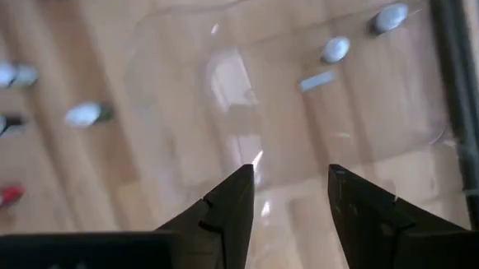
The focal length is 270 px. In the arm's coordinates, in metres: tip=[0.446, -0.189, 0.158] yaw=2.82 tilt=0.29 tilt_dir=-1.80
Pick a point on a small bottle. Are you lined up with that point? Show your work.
Small bottle: pixel (91, 113)
Going straight down, the gripper lands at: (283, 135)
Offset right in the picture ≈ -0.171 m
Offset up in the picture ≈ 0.023 m
Picture right, in the arm's axes = (cos(yaw), sin(yaw)) = (cos(2.82), sin(2.82)) = (-0.949, 0.316)
Picture up, in the arm's axes = (-sin(yaw), cos(yaw)) = (-0.316, -0.949)
Move = offset right · picture right + offset up · picture up = -0.171 · (-0.949, 0.316) + 0.023 · (-0.316, -0.949) = (0.155, -0.076) m
New position = tip + move = (0.446, -0.189) + (0.155, -0.076) = (0.601, -0.265) m
Length of the move = √(0.155² + (-0.076)²) = 0.173 m
Lined up (within 0.02 m)? 0.173 ≥ 0.02, so no
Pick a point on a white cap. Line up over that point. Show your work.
White cap: pixel (335, 49)
Going straight down, the gripper lands at: (283, 135)
Offset right in the picture ≈ 0.040 m
Offset up in the picture ≈ 0.075 m
Picture right, in the arm's axes = (cos(yaw), sin(yaw)) = (cos(2.82), sin(2.82)) = (-0.949, 0.316)
Picture up, in the arm's axes = (-sin(yaw), cos(yaw)) = (-0.316, -0.949)
Move = offset right · picture right + offset up · picture up = 0.040 · (-0.949, 0.316) + 0.075 · (-0.316, -0.949) = (-0.062, -0.059) m
New position = tip + move = (0.446, -0.189) + (-0.062, -0.059) = (0.384, -0.248) m
Length of the move = √((-0.062)² + (-0.059)²) = 0.086 m
Lined up to begin with (within 0.02 m)? 0.086 ≥ 0.02, so no
